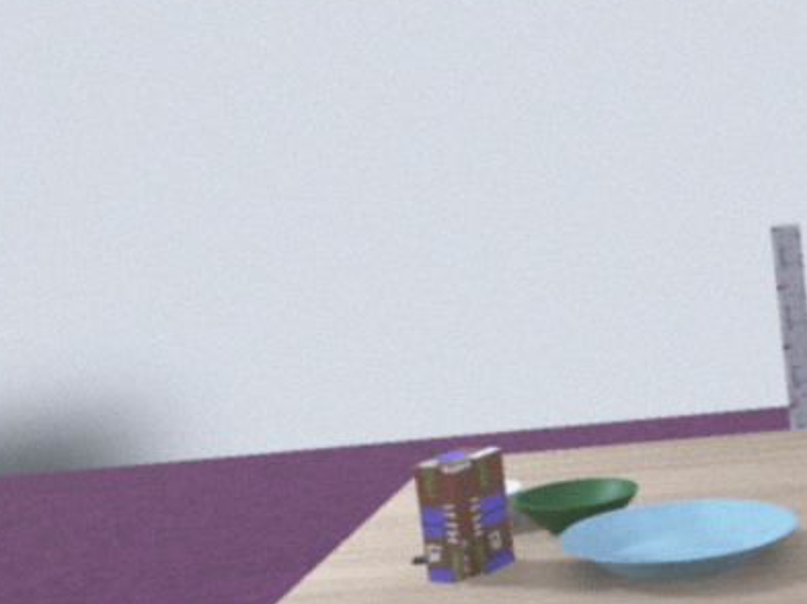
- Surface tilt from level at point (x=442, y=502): 90°
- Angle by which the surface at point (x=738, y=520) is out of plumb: 59°
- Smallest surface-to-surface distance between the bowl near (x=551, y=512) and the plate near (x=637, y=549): 0.013 metres
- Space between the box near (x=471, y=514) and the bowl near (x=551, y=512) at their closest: 0.050 metres
